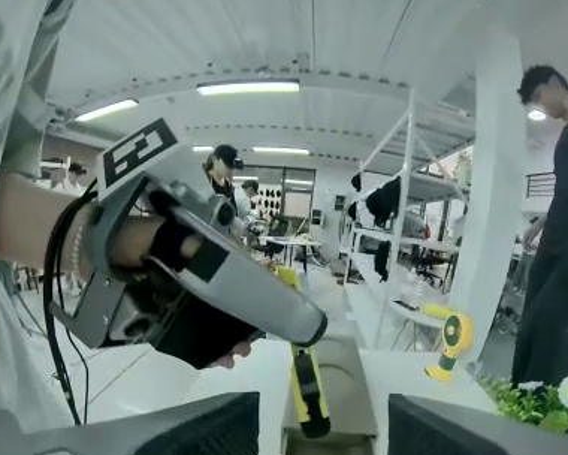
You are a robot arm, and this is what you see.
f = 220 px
<question>Tell me how far into the scene the spot at 371,104 sits, measured from the camera.</question>
<answer>3098 mm.</answer>
<question>How far from the camera would you say the spot at 229,135 is?</question>
<answer>4993 mm.</answer>
<question>How far back from the lens is the spot at 275,385?</question>
<answer>353 mm.</answer>
<question>the spot at 263,107 vs the spot at 372,430, which is further away</question>
<answer>The spot at 263,107.</answer>
<question>At what distance from the camera does the spot at 298,325 appear?</question>
<answer>117 mm.</answer>
<question>Checking: how far is the spot at 280,376 from my camera right now?</question>
<answer>380 mm.</answer>
